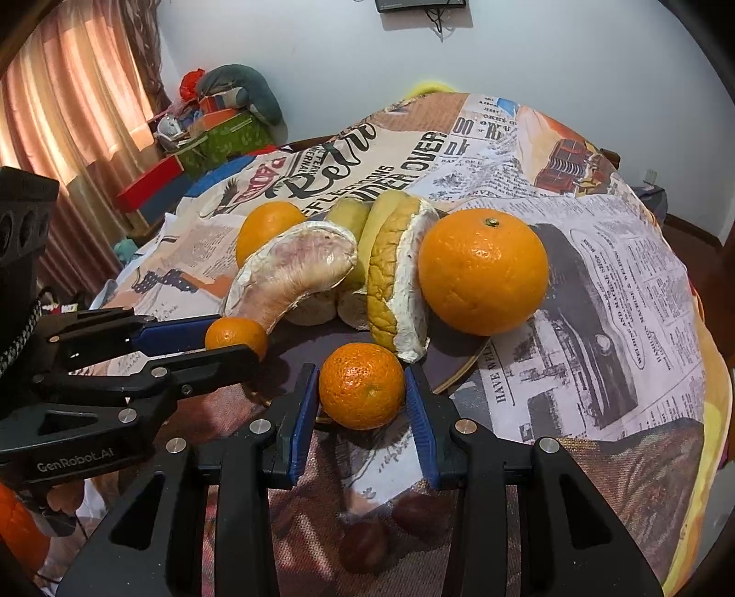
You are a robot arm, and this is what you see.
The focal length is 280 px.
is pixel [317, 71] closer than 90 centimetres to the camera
No.

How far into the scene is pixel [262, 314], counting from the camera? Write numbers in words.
Sixteen centimetres.

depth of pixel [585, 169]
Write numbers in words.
Twenty-eight centimetres.

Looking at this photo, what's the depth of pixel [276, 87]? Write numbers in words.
One hundred twenty-five centimetres.

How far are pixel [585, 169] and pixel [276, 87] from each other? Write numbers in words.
One hundred sixty-five centimetres.

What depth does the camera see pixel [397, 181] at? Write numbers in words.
Thirty-four centimetres.

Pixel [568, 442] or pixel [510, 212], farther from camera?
Pixel [510, 212].

